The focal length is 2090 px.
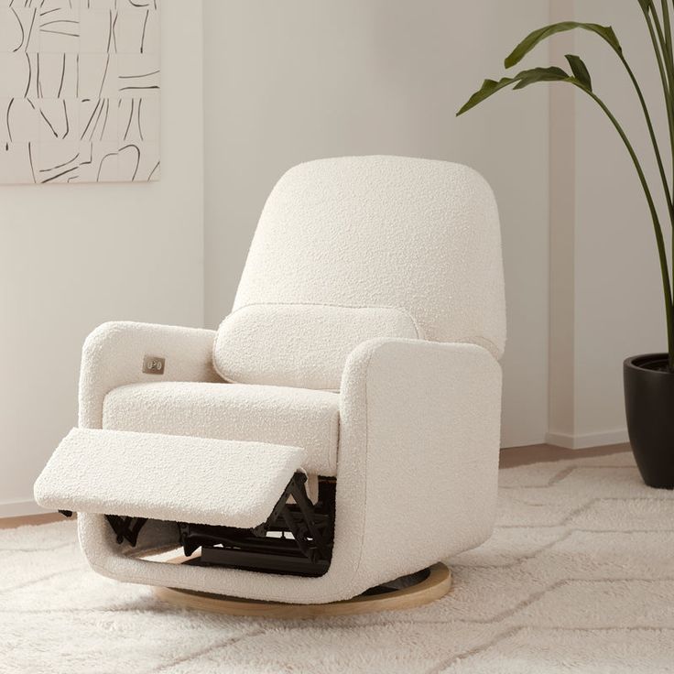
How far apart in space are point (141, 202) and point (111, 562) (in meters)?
2.06

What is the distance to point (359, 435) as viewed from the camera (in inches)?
138

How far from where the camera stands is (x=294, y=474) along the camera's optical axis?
3.48 meters

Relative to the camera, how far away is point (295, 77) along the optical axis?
20.9ft

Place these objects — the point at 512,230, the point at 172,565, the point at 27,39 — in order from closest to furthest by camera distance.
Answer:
the point at 172,565 < the point at 27,39 < the point at 512,230

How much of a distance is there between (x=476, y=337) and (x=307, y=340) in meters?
0.34

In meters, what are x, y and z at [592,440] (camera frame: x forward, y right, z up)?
(7.34, 0.90, -0.36)

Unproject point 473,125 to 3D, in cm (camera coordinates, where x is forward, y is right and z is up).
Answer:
(705, 46, 71)

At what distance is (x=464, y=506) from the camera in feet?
13.4

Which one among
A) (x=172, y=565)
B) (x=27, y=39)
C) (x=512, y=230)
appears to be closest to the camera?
(x=172, y=565)

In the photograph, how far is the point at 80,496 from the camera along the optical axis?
3.53 metres

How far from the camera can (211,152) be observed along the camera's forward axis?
20.1ft

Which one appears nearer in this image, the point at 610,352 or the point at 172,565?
the point at 172,565

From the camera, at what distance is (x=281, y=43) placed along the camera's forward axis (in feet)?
20.7

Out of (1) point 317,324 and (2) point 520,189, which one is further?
(2) point 520,189

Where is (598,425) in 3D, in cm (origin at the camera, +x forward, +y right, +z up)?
(741, 93, -31)

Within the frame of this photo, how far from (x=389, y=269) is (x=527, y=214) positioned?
304cm

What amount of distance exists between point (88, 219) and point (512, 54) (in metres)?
1.22

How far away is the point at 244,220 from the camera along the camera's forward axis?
6274 mm

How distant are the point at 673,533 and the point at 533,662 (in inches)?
65.9

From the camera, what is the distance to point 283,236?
4.54 metres

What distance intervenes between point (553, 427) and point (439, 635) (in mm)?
3899
